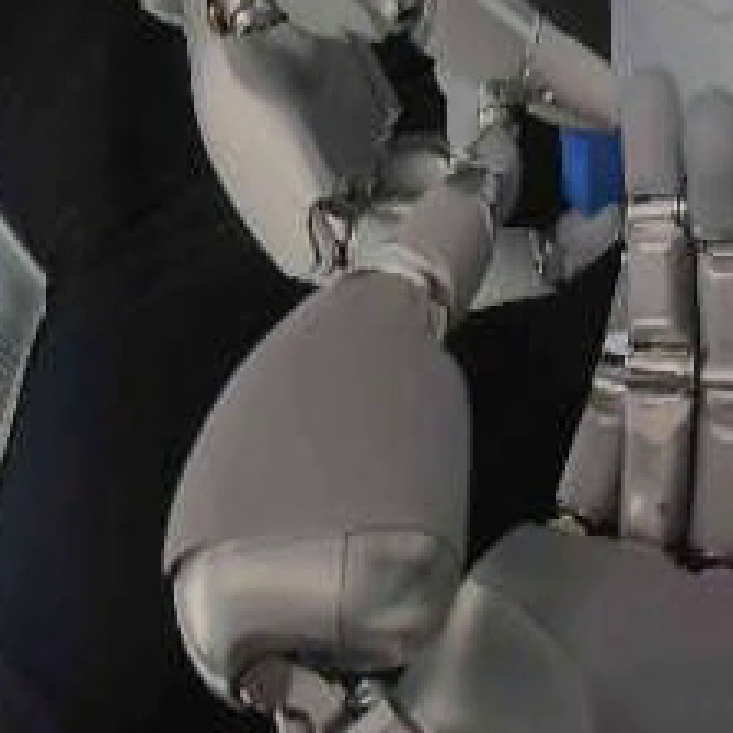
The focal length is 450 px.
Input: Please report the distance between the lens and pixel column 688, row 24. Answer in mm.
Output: It's about 189 mm away.
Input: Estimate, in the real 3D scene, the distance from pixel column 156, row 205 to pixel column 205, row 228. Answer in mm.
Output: Straight line: 391 mm.
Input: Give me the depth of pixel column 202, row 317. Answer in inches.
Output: Close to 44.0 in.
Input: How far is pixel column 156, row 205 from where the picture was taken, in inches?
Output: 60.2 in.
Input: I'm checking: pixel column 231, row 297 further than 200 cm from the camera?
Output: No.
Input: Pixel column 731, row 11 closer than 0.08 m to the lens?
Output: No.
